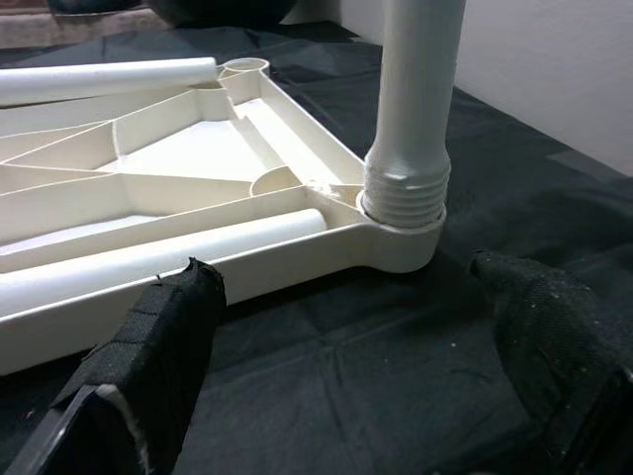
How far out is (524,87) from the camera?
1.591 feet

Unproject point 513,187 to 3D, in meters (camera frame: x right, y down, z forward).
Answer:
(0.161, -0.041, 0.337)

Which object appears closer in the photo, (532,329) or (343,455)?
(532,329)

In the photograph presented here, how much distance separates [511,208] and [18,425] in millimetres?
330

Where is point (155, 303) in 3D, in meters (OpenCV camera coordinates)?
(-0.031, 0.012, 0.075)

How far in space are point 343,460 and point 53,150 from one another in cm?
32.6

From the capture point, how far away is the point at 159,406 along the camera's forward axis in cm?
6.7

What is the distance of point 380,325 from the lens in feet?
0.729

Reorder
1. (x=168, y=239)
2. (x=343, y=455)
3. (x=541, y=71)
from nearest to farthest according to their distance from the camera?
1. (x=343, y=455)
2. (x=168, y=239)
3. (x=541, y=71)

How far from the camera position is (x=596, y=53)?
407mm

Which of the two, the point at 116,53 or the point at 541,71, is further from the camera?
the point at 116,53

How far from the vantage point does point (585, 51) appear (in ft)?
1.365

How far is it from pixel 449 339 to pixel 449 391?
31 mm

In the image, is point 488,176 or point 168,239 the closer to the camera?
point 168,239

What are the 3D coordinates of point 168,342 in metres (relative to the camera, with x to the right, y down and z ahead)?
(-0.027, 0.019, 0.071)

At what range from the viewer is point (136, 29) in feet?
3.168

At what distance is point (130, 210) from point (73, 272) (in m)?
0.101

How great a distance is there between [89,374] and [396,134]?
17.6cm

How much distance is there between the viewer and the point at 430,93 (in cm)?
18.9

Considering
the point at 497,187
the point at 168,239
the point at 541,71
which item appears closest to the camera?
the point at 168,239

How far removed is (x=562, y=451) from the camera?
68 mm

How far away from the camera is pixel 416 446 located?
171mm

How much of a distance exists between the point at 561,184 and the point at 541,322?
0.319 meters
